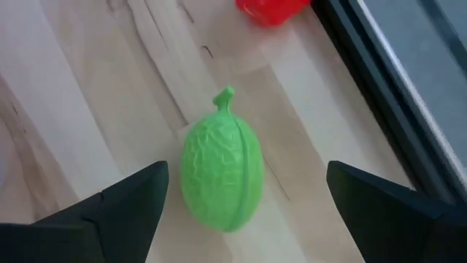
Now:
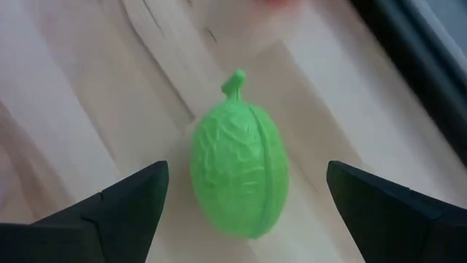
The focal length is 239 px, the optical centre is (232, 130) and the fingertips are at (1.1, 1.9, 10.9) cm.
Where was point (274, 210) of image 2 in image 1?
[248, 208]
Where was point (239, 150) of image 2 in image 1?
[223, 155]
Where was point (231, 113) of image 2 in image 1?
[219, 123]
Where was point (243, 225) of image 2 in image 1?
[221, 219]
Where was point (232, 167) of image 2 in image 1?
[216, 168]
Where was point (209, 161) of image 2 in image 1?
[197, 162]
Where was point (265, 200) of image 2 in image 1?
[241, 198]
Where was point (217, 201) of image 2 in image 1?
[201, 195]
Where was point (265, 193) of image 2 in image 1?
[242, 192]
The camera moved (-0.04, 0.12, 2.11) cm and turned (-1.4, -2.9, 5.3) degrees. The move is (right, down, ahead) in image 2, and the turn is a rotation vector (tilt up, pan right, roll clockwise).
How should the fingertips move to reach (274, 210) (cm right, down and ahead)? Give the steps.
Same point in image 1: (248, 208)
Lens distortion: small, but there's too little parallax to triangulate reliably
Depth ≈ 11.0 cm
Right of the camera = (x − centre x) × depth ÷ focal length = (274 − 232) × 11.0 ÷ 239 = 1.9 cm
Down from the camera = (y − centre y) × depth ÷ focal length = (210 − 130) × 11.0 ÷ 239 = 3.7 cm
Offset = (right, down, depth) − fingertips = (1.9, 3.7, 11.0) − (1.1, 1.9, 10.9) = (0.8, 1.8, 0.1) cm
Would closing now pinch that exact spot? maybe
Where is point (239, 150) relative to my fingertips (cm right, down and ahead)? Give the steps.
Same point in image 1: (223, 155)
Lens distortion: small
Corrected for the turn = (223, 155) rotated by (1.4, 2.9, -5.3) degrees = (237, 149)
Disparity in x = 237 − 239 = -2 px, too small to triangulate
Depth ≈ 10.6 cm
Right of the camera = (x − centre x) × depth ÷ focal length = (239 − 232) × 10.6 ÷ 239 = 0.3 cm
Down from the camera = (y − centre y) × depth ÷ focal length = (150 − 130) × 10.6 ÷ 239 = 0.9 cm
Offset = (right, down, depth) − fingertips = (0.3, 0.9, 10.6) − (1.1, 1.9, 10.9) = (-0.8, -1.0, -0.3) cm
Would closing now pinch that exact spot? maybe
